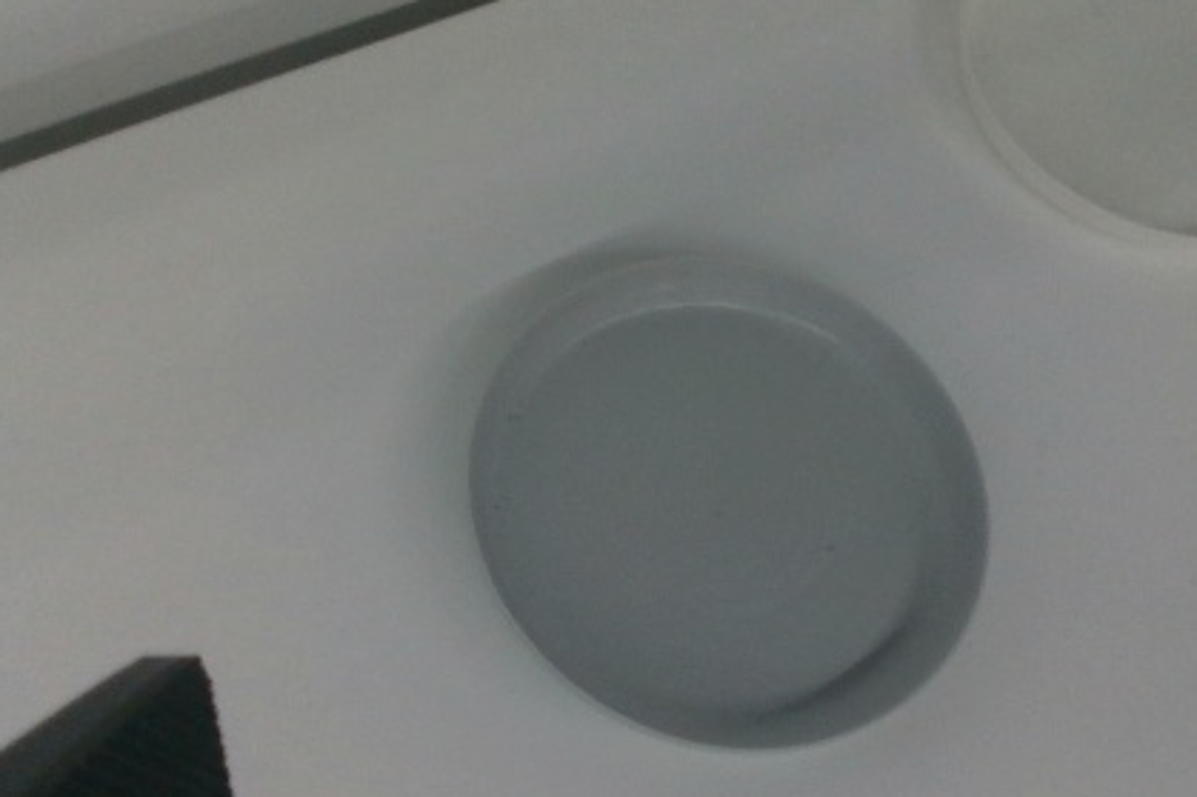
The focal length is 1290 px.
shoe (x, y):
No shoe in view
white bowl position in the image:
(x=1141, y=72)
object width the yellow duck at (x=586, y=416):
No yellow duck in this image
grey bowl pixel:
(x=727, y=518)
